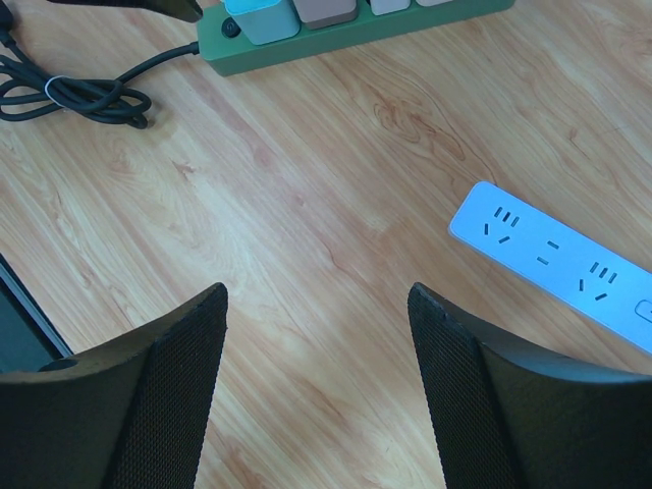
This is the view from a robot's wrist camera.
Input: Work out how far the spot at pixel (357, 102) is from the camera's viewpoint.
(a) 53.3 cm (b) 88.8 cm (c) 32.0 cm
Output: c
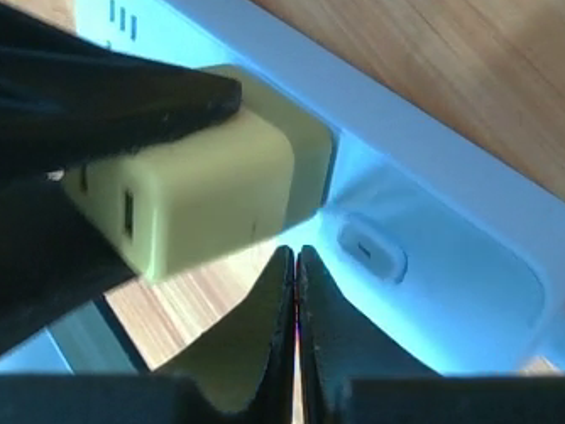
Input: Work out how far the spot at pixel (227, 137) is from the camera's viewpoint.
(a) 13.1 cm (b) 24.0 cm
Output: a
